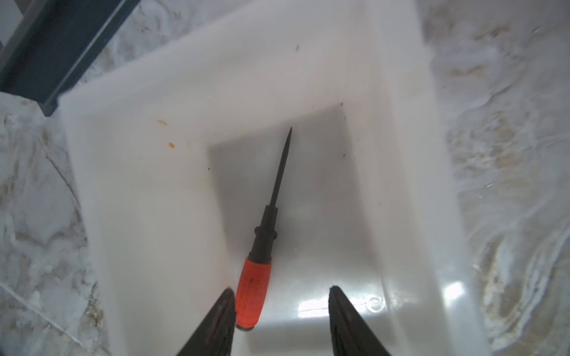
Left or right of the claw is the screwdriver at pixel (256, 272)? For the screwdriver at pixel (256, 272), it's left.
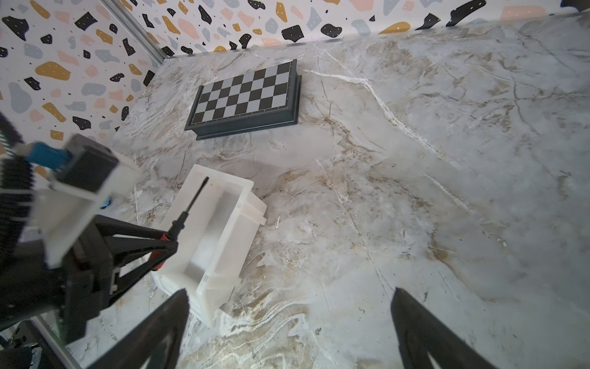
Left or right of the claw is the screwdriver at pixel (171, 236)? For the screwdriver at pixel (171, 236), it's left.
